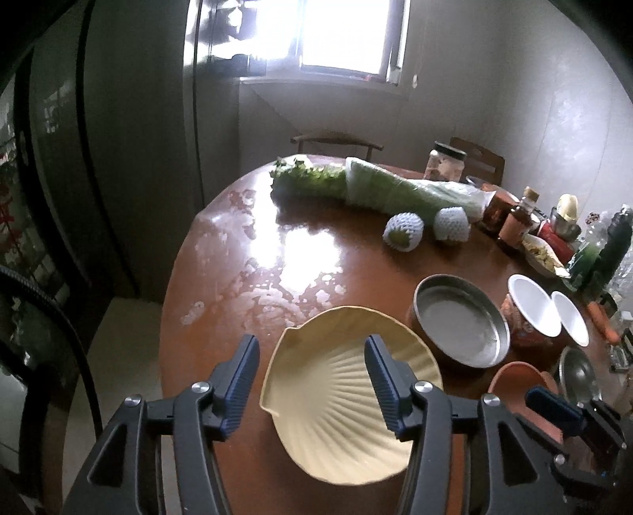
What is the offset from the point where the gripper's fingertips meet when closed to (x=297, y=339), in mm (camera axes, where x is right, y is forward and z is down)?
(-14, 70, 18)

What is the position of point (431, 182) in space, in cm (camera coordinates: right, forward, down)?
(22.7, 40.6, -18.1)

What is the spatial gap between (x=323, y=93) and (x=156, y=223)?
103.1 centimetres

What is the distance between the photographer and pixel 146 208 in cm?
72.4

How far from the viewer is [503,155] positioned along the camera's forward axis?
1.000 meters

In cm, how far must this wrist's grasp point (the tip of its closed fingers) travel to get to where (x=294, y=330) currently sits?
7.0

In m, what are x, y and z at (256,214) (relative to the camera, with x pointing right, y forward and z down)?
(-0.094, 0.379, -0.102)

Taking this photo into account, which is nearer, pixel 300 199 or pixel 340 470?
pixel 340 470

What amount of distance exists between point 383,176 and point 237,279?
27.8 cm

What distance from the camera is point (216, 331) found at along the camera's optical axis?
0.218 m

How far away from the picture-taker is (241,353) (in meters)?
0.100

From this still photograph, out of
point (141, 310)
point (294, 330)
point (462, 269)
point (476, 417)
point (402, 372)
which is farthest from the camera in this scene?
point (141, 310)

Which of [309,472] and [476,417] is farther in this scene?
[309,472]

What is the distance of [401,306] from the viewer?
0.879ft

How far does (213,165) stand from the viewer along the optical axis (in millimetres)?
860

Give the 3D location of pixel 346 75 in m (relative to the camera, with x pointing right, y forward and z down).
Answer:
(0.175, 0.982, -1.097)

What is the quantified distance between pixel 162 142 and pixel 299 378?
31.12 inches

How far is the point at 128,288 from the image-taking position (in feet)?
3.294

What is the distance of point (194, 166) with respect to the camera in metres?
0.687

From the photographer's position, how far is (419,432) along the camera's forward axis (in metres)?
0.059

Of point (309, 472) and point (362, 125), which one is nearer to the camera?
point (309, 472)

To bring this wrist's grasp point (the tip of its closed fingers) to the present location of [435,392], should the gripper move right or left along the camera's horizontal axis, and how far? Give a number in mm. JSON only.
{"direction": "right", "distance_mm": 43}

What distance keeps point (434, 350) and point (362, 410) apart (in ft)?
0.305

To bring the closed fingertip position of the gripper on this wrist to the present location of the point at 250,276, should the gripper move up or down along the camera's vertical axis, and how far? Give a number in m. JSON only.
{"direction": "up", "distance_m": 0.035}

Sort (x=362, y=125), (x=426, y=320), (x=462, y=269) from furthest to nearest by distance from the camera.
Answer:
(x=362, y=125)
(x=462, y=269)
(x=426, y=320)

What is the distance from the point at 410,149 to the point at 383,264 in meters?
1.244

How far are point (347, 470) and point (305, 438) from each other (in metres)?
0.040
